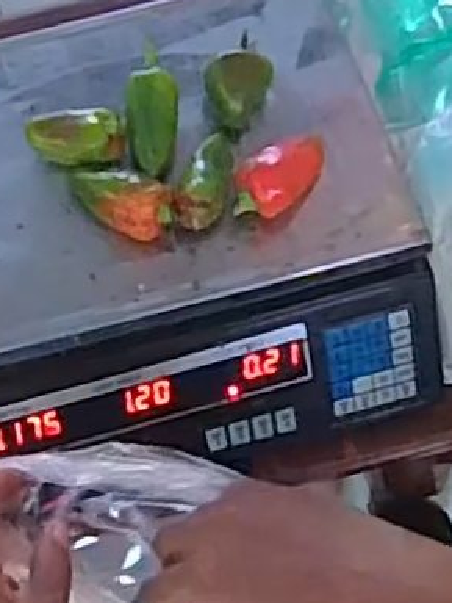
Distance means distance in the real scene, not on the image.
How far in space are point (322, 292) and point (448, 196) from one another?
0.158 m

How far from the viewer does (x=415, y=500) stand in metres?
1.040

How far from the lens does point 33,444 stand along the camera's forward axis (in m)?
0.594

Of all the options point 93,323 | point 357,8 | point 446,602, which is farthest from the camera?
point 357,8

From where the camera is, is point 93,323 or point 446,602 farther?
point 93,323

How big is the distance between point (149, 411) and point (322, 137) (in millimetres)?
207

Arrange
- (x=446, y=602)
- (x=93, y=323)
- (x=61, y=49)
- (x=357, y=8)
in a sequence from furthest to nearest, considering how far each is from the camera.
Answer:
1. (x=357, y=8)
2. (x=61, y=49)
3. (x=93, y=323)
4. (x=446, y=602)

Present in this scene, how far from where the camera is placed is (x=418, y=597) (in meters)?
0.374

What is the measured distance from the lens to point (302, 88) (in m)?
0.649

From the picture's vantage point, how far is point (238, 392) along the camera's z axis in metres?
0.626

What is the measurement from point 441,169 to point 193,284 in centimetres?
22.7

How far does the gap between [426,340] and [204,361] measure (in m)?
0.151

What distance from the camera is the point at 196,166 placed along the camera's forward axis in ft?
1.975

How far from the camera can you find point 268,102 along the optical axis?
2.143ft

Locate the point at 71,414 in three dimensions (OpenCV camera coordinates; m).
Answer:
(-0.098, 0.072, 0.599)

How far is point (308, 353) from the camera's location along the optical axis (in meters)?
0.629

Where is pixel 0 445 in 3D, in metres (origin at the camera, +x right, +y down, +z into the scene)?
(-0.142, 0.091, 0.588)

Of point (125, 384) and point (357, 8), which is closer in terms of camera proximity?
point (125, 384)

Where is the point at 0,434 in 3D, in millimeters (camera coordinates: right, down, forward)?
(-142, 84, 587)

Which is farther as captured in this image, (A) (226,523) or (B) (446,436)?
(B) (446,436)

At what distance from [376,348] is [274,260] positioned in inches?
3.71

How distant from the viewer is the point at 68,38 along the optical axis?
65.4 centimetres

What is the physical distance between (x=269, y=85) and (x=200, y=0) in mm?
92
